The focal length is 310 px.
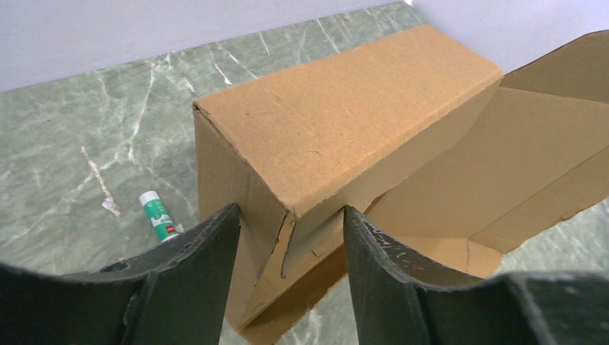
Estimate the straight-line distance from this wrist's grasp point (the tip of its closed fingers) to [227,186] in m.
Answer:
0.03

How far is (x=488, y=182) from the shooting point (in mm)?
319

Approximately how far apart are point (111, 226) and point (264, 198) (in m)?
0.29

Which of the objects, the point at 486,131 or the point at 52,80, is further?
the point at 52,80

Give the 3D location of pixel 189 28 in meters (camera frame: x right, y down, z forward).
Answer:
(-0.181, -0.231, 0.486)

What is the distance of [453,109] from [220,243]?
142 mm

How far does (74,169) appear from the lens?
1.163 feet

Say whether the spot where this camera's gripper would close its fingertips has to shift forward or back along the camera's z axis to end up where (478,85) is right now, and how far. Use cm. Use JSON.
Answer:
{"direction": "forward", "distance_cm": 3.5}

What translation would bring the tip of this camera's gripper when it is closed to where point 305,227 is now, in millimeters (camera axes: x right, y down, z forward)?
(7, 5, -17)

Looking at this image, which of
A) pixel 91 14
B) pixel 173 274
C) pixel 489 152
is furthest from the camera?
pixel 91 14

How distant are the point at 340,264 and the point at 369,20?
589mm

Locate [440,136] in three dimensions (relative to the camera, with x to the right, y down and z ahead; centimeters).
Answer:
(8.5, -2.4, 19.3)

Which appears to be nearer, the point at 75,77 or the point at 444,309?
the point at 444,309

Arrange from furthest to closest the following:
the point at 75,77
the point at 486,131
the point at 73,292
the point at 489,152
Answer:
the point at 75,77
the point at 489,152
the point at 486,131
the point at 73,292

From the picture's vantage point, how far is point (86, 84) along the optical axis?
41.8cm

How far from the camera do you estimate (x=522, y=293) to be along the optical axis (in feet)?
0.11

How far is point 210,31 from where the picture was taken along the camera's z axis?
51.5cm

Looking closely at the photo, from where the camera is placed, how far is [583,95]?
222mm

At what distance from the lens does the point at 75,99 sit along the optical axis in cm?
40.1

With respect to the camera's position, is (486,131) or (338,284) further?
(338,284)

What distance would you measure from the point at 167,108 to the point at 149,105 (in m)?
0.02

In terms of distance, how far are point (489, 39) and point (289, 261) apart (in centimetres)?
86.1

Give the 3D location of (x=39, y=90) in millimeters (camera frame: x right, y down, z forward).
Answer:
(-340, -107, 393)

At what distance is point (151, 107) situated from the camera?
0.43 m

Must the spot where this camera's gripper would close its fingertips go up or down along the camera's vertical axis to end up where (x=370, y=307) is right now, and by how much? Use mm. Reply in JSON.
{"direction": "down", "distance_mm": 20}

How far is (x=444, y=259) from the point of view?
42.0 centimetres

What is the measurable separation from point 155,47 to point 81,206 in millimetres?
267
